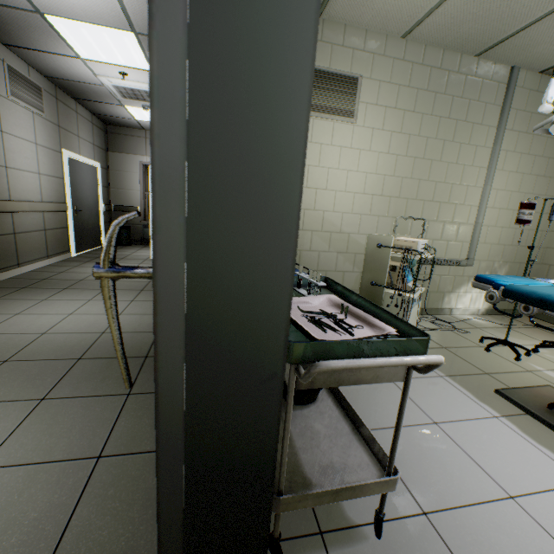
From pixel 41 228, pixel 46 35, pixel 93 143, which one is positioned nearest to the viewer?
pixel 46 35

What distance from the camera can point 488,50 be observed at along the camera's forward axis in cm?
319

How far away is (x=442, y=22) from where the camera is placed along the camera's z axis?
9.20ft

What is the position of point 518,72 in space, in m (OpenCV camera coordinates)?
(3.03, -2.56, 3.47)

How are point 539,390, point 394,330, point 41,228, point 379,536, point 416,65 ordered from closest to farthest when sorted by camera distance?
1. point 394,330
2. point 379,536
3. point 539,390
4. point 416,65
5. point 41,228

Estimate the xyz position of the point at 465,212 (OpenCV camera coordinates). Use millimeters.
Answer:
(2599, -890, 3824)

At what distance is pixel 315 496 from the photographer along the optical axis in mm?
989

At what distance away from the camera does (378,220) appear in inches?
141

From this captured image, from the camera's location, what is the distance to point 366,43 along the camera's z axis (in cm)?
306

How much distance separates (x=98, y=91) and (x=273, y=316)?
690 cm

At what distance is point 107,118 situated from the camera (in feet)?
23.1

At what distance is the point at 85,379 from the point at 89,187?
6460 millimetres

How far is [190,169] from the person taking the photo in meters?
0.52

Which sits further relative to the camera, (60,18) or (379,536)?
(60,18)

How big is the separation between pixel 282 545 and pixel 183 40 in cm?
159

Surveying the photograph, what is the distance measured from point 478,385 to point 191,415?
261cm

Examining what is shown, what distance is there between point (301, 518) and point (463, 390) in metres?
1.75

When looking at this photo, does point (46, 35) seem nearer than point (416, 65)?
No

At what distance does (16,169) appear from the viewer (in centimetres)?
432

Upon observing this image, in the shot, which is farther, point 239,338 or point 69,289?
point 69,289

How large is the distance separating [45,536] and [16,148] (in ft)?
17.7

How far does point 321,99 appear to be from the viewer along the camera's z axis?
3080 mm

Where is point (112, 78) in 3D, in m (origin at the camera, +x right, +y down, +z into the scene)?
(-2.79, -3.36, 4.68)
